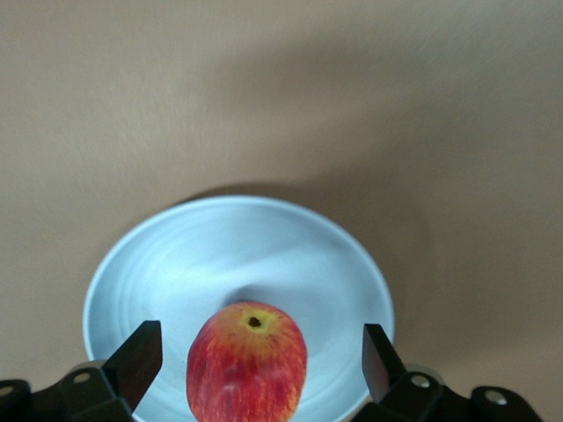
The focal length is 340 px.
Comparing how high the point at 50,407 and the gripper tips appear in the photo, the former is lower.
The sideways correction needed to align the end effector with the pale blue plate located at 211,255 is 4 centimeters left.
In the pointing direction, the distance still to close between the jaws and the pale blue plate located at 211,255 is 6 centimeters.
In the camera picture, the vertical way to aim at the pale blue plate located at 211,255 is up.
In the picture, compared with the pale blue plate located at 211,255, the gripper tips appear lower.
